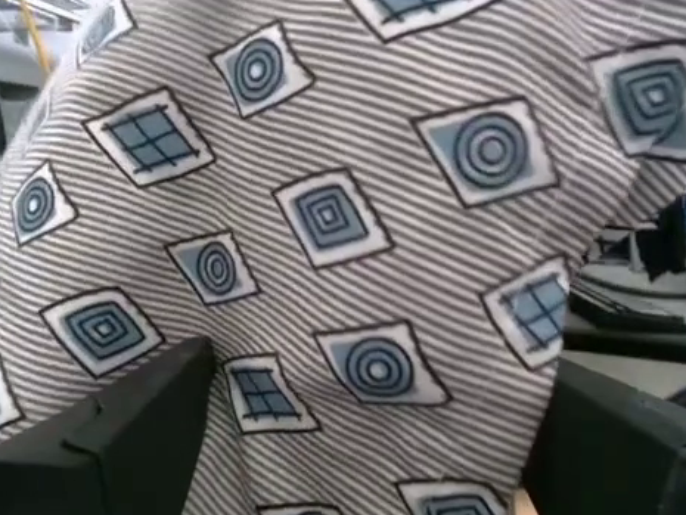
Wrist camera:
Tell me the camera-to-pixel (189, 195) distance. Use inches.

3.8 inches

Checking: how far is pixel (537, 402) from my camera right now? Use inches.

3.3 inches

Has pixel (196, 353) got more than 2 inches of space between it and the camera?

yes

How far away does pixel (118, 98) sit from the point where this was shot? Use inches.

3.7 inches

